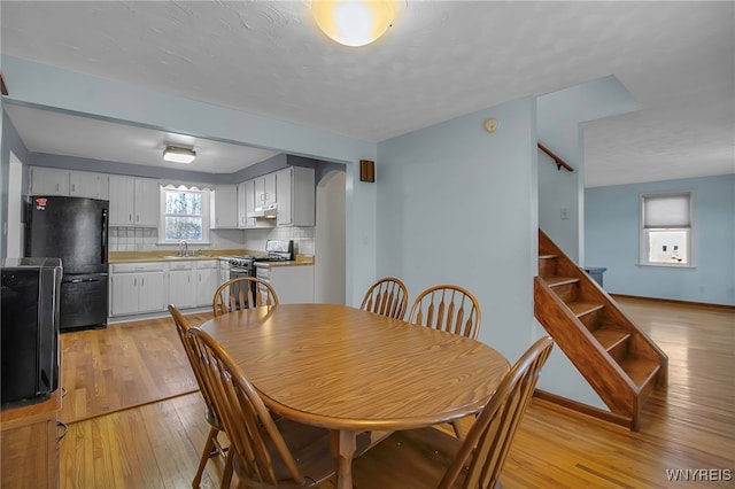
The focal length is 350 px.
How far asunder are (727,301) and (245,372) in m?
7.96

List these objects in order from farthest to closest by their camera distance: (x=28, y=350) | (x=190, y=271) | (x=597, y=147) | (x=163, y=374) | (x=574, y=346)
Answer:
1. (x=190, y=271)
2. (x=597, y=147)
3. (x=163, y=374)
4. (x=574, y=346)
5. (x=28, y=350)

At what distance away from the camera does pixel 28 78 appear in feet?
6.76

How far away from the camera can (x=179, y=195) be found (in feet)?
18.9

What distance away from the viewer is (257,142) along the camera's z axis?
3006 mm

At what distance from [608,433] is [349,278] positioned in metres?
2.49

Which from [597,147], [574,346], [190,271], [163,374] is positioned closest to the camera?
[574,346]

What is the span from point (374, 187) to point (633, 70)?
2.38m

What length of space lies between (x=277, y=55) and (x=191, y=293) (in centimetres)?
433

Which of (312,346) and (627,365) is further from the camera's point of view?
(627,365)

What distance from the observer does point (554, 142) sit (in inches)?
140

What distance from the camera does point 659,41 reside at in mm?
1867

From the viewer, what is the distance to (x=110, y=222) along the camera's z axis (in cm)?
494

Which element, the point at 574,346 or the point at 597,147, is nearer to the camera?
the point at 574,346

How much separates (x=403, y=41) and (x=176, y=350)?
3602 millimetres

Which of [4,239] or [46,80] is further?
[4,239]

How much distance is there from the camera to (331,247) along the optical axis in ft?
15.9

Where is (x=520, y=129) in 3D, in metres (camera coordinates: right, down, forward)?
(1.17, -0.88, 2.62)

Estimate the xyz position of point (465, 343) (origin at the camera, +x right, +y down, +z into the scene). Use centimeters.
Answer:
(43, 43, 151)

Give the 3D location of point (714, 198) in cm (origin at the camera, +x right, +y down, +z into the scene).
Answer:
(594, -79, 590)

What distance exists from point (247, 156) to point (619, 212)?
23.3ft

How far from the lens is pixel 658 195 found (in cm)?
649

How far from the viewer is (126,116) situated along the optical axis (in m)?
2.38
